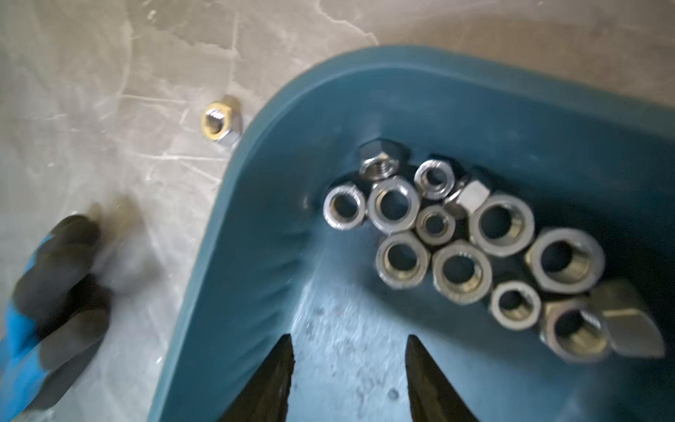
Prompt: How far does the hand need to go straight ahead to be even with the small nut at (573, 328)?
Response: 0.9cm

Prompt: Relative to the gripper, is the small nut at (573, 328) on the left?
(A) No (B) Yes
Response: A

